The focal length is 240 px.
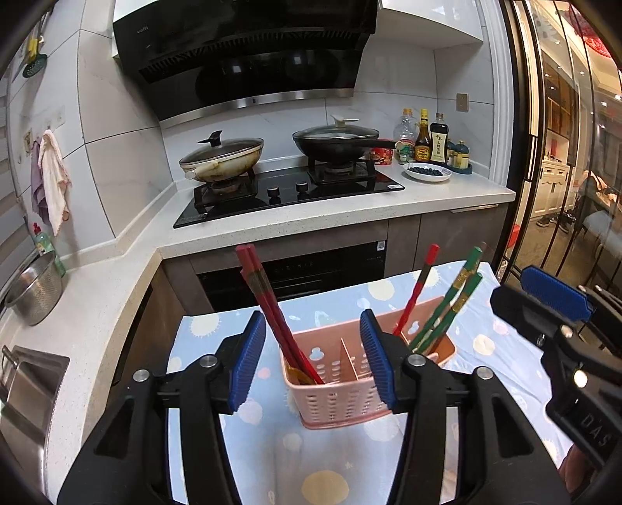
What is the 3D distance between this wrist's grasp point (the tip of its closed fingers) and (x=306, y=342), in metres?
0.111

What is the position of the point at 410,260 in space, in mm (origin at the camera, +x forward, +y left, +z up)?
(790, -345, -27)

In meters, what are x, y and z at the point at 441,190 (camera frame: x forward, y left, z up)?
(0.726, -0.450, 0.213)

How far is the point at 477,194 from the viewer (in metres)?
0.694

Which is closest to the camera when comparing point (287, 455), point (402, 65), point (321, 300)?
point (287, 455)

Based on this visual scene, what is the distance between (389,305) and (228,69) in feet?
3.192

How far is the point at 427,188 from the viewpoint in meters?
0.739

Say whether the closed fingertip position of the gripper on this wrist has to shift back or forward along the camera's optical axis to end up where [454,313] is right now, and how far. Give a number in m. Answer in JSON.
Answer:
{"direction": "forward", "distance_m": 0.045}

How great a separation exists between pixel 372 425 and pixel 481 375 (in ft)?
0.849

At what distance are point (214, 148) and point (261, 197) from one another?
0.242 m

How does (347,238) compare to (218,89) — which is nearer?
(347,238)

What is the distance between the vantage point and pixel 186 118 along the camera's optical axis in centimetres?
83.0

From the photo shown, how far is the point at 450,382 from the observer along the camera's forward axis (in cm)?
6.5

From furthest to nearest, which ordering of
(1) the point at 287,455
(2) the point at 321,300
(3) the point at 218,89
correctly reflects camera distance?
(3) the point at 218,89 > (2) the point at 321,300 > (1) the point at 287,455

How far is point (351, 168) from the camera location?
86.0cm

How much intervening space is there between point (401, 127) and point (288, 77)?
60.7 centimetres

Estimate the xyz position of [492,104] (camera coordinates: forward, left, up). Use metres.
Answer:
(0.654, -0.778, 0.635)

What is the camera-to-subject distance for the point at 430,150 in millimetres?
919

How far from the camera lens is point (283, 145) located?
1.040m

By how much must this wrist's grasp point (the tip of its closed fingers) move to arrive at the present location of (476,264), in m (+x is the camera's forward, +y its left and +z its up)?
(0.033, -0.136, 0.025)

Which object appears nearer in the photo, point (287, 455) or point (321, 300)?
point (287, 455)

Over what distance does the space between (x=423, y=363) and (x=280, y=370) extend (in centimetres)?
30.2

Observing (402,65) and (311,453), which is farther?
(402,65)

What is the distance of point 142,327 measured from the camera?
1.412 feet

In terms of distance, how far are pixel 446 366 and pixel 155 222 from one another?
92.3cm

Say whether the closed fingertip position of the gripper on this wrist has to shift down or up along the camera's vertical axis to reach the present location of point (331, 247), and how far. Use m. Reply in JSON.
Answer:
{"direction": "up", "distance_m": 0.050}

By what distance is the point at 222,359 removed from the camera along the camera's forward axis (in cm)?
8.0
